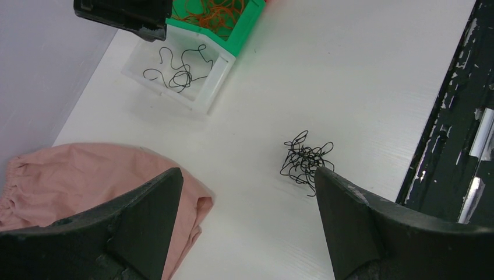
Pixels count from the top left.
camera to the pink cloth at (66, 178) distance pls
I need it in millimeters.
535 millimeters

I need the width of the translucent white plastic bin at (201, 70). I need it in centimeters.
11.8 centimeters

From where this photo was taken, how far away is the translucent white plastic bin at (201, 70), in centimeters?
50.6 centimeters

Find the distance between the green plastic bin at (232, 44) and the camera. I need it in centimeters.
45.0 centimeters

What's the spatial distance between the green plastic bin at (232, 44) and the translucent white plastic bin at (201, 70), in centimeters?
9.2 centimeters

